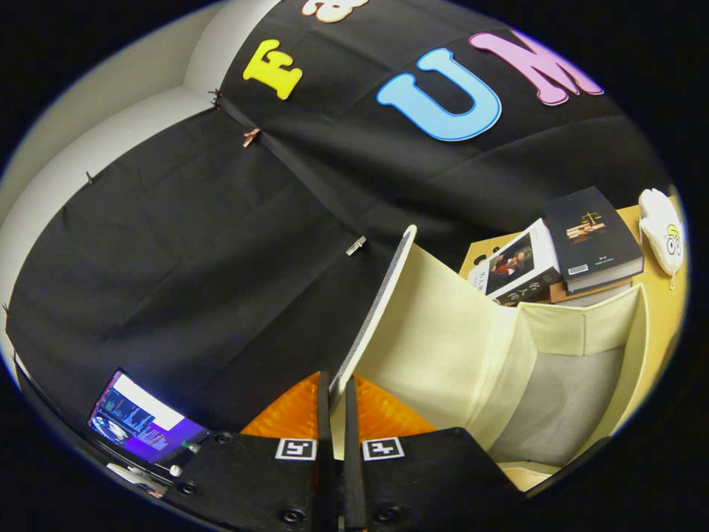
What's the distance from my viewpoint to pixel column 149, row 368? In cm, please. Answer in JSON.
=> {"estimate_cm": 53.1}
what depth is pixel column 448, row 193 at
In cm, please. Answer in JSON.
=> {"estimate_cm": 68.9}
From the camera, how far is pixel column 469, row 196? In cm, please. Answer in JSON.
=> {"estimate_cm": 65.9}
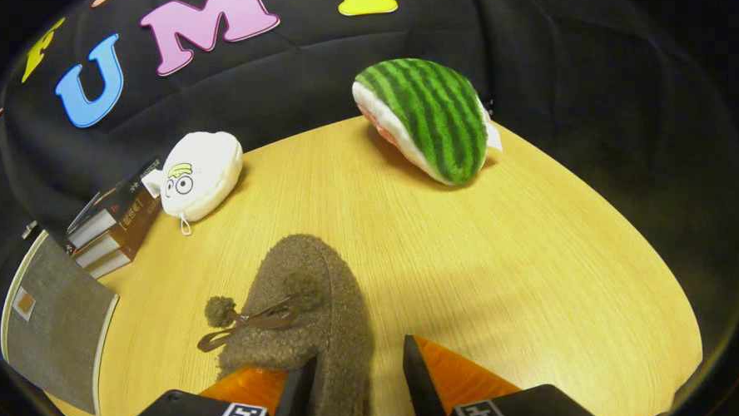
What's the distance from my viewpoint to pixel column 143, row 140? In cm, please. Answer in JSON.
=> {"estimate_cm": 56.7}
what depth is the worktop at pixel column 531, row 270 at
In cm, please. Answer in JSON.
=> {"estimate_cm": 19.3}
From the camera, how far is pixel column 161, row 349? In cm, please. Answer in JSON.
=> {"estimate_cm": 18.6}
